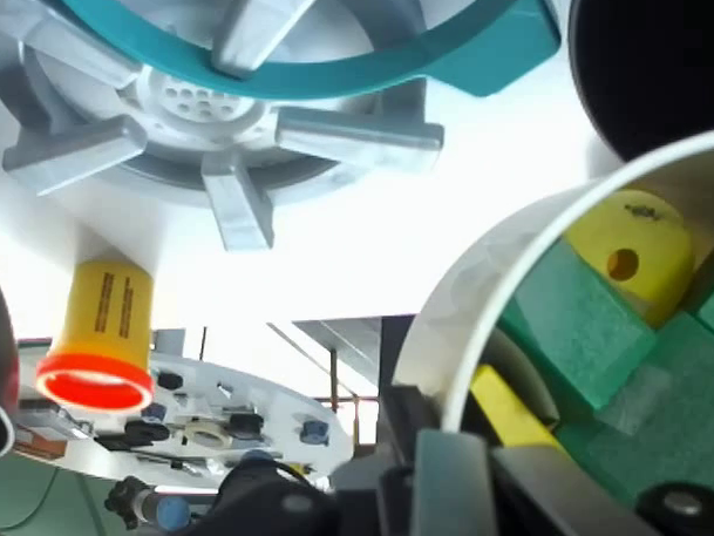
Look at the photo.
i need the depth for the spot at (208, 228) 34.3 cm.
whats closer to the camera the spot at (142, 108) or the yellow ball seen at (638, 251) The yellow ball seen at (638, 251).
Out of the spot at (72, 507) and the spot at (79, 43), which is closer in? The spot at (79, 43).
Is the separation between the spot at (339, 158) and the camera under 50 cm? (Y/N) Y.
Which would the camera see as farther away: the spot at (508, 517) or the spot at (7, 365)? The spot at (7, 365).
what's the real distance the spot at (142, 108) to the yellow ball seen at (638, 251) 15.0 cm.
